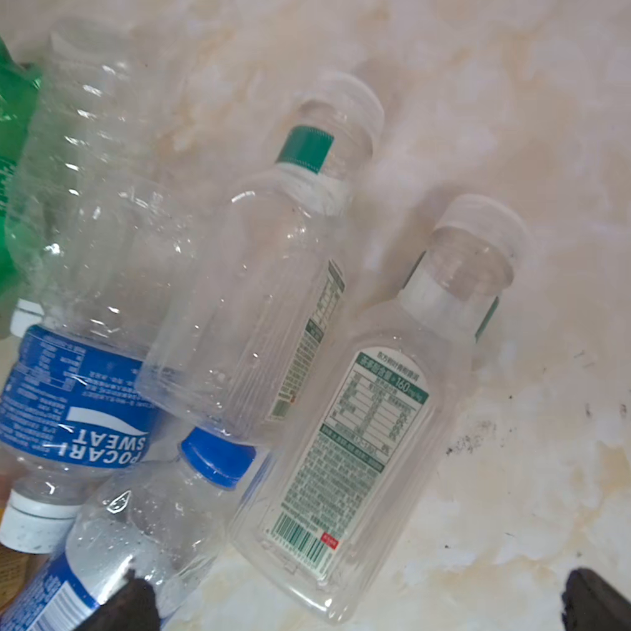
<question>In actual dimensions, is the green-white label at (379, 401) or the white-label bottle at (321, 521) shorter in length?</question>
<answer>The green-white label.</answer>
<question>Image-space vertical direction of the green-white label relative to the white-label bottle: up or down?</question>
<answer>Up.</answer>
